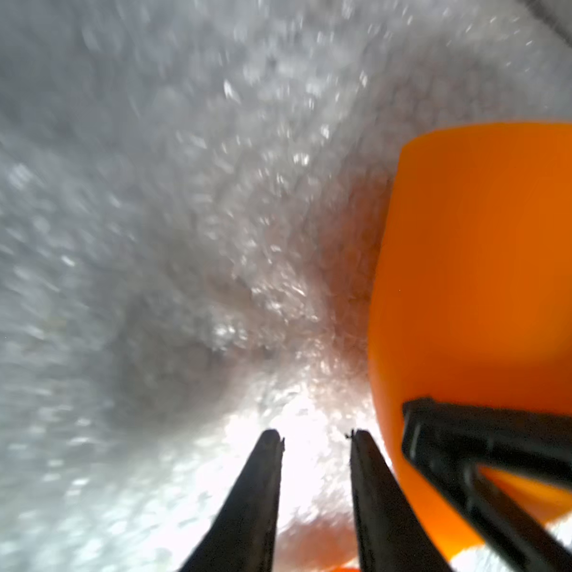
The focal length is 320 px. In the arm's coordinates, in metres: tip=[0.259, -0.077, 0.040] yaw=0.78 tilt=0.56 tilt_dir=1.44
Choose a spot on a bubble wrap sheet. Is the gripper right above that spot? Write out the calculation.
Bubble wrap sheet: pixel (133, 165)
Going straight down, the gripper lands at: (284, 403)
Gap right in the image ≈ -0.045 m
Gap up in the image ≈ 0.080 m
Image right, in the arm's axes = (cos(yaw), sin(yaw)) = (cos(0.78), sin(0.78)) = (0.711, 0.703)
Image up, in the arm's axes = (-sin(yaw), cos(yaw)) = (-0.703, 0.711)
Move = gap right × image right + gap up × image up = -0.045 × (0.711, 0.703) + 0.080 × (-0.703, 0.711) = (-0.088, 0.025) m
Goal = tip + move = (0.259, -0.077) + (-0.088, 0.025) = (0.171, -0.052) m
Length of the move = √((-0.088)² + 0.025²) = 0.091 m
Lined up (within 0.02 m)? 0.091 ≥ 0.02, so no
